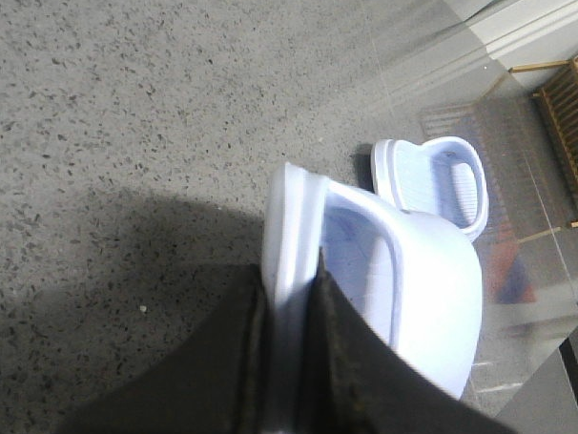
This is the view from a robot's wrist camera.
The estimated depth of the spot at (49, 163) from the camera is 0.178 meters.
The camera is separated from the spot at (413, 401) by 0.067 meters.
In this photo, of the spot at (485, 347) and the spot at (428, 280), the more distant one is the spot at (485, 347).
